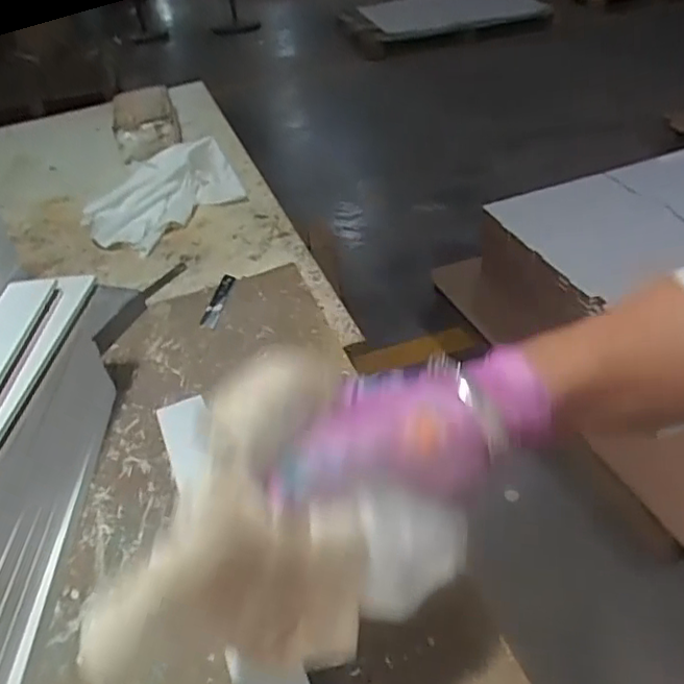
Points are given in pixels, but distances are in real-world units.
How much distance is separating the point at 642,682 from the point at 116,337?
119.5cm

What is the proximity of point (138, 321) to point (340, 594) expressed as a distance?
1.679ft

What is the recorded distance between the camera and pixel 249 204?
0.995 m

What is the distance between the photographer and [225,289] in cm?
77.2

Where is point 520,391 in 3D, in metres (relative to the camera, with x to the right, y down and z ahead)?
(0.086, 0.024, 0.315)

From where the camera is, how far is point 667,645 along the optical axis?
1.301 metres

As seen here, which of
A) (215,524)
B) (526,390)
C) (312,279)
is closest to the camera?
(215,524)

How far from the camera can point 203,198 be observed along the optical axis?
39.59 inches

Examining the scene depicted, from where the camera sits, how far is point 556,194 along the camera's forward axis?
2019 millimetres

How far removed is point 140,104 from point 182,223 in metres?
0.394

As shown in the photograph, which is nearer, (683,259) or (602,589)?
(602,589)

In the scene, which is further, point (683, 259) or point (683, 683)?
point (683, 259)

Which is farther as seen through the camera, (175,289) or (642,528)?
(642,528)

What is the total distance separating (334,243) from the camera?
2.562m

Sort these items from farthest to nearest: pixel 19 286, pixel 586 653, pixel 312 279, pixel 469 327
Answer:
pixel 469 327 → pixel 586 653 → pixel 312 279 → pixel 19 286

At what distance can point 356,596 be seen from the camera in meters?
0.312

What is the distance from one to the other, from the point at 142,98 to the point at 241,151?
23.4cm

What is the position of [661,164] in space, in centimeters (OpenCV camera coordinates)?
(97.4, -54.2, 199.7)

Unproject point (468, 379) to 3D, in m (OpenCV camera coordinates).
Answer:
(0.062, 0.018, 0.318)

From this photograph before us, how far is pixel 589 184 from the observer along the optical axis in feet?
6.544

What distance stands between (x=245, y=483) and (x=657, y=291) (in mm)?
239

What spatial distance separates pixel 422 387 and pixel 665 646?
1297mm

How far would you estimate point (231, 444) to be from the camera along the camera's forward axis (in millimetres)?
263
